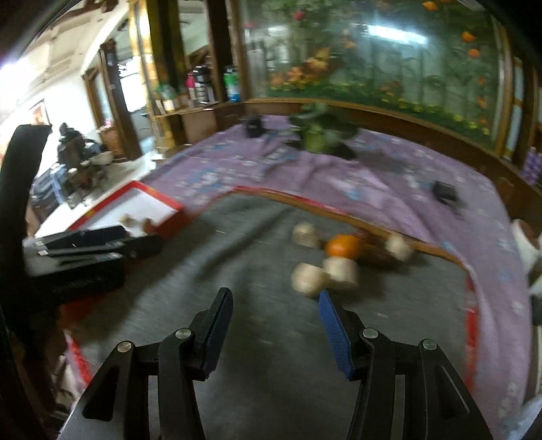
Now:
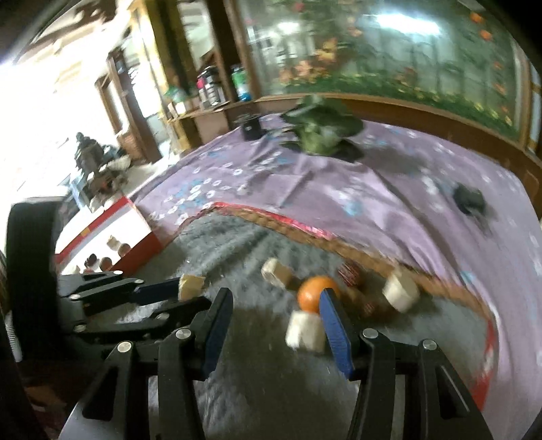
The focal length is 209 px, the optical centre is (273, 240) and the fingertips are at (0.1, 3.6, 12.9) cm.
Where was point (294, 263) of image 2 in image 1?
[318, 229]
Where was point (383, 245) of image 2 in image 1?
[382, 219]
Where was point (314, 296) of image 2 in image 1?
[340, 247]
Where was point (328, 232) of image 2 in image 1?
[339, 209]
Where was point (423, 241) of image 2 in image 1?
[411, 218]
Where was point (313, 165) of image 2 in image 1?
[317, 160]
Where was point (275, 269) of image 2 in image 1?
[307, 230]
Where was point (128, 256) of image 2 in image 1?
[160, 227]
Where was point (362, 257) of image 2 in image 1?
[368, 226]
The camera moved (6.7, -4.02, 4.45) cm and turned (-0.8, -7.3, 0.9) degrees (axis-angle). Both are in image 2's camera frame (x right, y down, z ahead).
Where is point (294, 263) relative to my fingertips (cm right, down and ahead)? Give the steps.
Same point in image 1: (318, 229)
Lens distortion: small
Corrected for the turn = (318, 229) rotated by (0.8, 7.3, -0.9) degrees = (347, 225)
Disparity in x = 347 − 294 = 53 px
Pixels from centre = 347 − 273 = 74 px
Depth = (focal length × move right − pixels from centre × move ahead) ÷ disparity = (209 × 6.7 − 74 × 4.45) ÷ 53 = (1400.3 − 329.3) ÷ 53 = 1071 ÷ 53 = 20.2 cm
Right of the camera = (x − centre x) × depth ÷ focal length = (294 − 273) × 20.2 ÷ 209 = 2.0 cm
Down from the camera = (y − centre y) × depth ÷ focal length = (263 − 240) × 20.2 ÷ 209 = 2.2 cm
Offset = (right, down, depth) − fingertips = (2.0, 2.2, 20.2) − (0.1, 3.6, 12.9) = (1.9, -1.4, 7.3) cm
Between the fingers? no
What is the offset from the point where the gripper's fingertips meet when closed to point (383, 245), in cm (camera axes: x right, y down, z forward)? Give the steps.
Same point in image 1: (382, 219)
Lens distortion: too large to triangulate
Depth by eye ≈ 19.4 cm
Right of the camera ≈ 11.4 cm
Down from the camera ≈ 0.4 cm
Offset = (right, down, depth) − fingertips = (11.4, 0.4, 19.4) − (0.1, 3.6, 12.9) = (11.3, -3.2, 6.5) cm
Between the fingers? no
